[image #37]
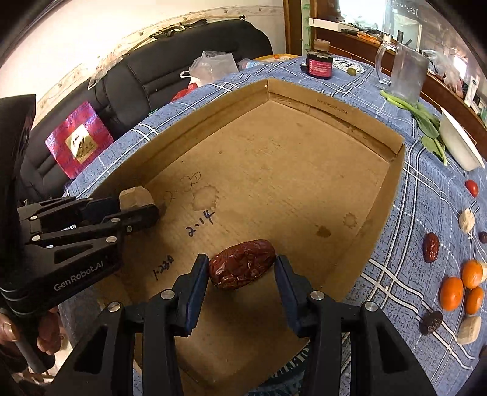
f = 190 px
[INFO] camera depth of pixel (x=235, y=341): 105 millimeters.
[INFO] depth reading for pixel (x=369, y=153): 175 millimeters.
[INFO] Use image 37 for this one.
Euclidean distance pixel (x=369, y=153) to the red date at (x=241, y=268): 194 millimeters.
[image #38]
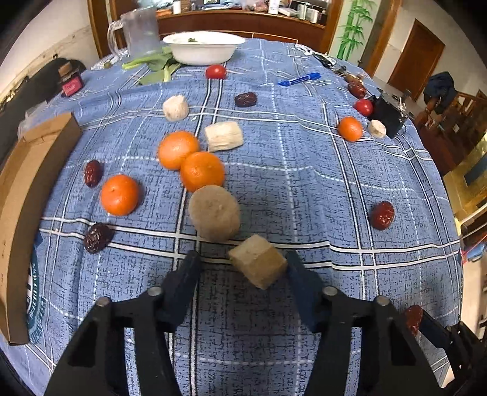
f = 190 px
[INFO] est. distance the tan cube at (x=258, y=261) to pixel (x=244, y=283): 29 millimeters.
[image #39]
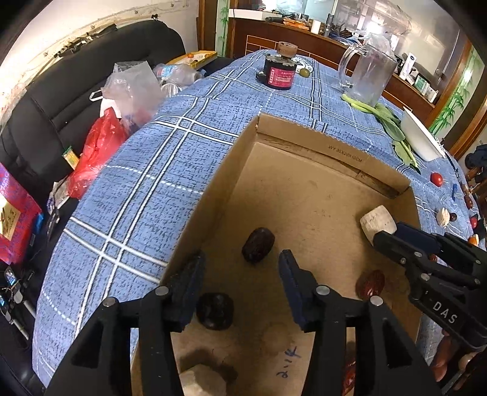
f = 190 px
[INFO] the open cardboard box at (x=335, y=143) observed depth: 169 millimeters.
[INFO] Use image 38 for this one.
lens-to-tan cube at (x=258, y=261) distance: 100 millimeters.
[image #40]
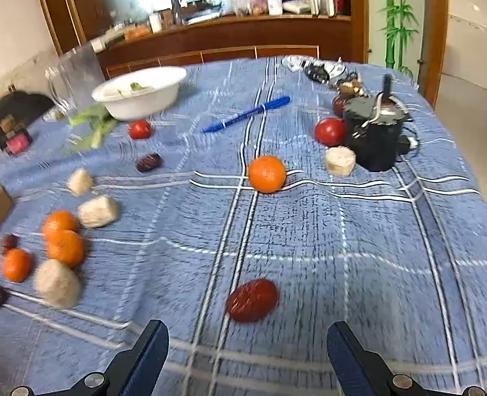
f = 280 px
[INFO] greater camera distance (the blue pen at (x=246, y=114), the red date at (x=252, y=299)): The blue pen.
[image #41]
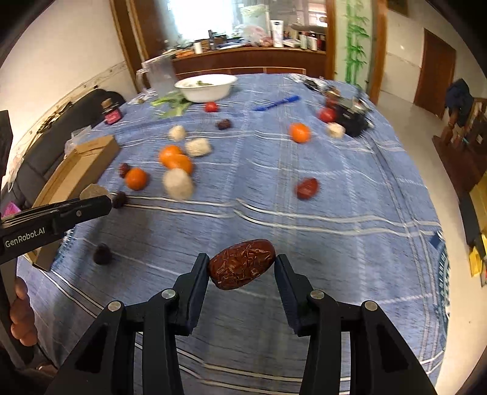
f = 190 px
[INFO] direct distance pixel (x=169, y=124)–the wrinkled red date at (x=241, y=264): 363 millimeters.
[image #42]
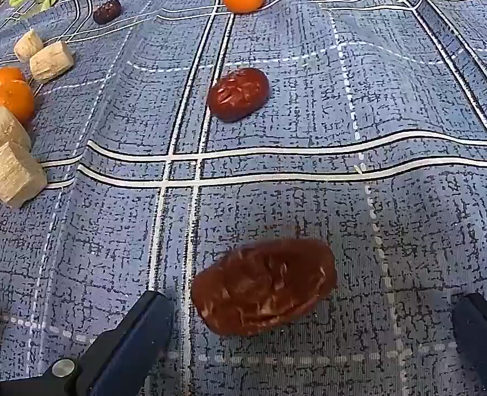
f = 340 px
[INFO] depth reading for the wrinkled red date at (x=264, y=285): 95 millimeters.
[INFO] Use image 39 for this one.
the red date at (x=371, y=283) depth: 118 millimeters.
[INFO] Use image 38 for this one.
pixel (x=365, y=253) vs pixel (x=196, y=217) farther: Pixel (x=365, y=253).
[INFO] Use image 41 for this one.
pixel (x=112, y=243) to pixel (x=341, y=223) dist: 271 millimeters.
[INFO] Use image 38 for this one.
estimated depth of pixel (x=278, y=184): 158 millimeters.
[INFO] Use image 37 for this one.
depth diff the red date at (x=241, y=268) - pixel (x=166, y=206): -59 millimeters.
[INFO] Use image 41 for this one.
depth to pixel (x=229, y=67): 794 millimeters.
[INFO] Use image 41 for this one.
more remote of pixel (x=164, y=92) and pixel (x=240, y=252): Pixel (x=164, y=92).
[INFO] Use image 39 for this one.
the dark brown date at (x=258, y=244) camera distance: 128 millimeters.
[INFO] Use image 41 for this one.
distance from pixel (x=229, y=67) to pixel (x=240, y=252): 1048 millimeters.
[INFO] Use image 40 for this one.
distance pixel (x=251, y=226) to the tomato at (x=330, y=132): 131 millimeters.
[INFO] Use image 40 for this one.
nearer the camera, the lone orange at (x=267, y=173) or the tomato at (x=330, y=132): The lone orange.
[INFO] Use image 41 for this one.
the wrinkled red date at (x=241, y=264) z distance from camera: 106 millimeters.
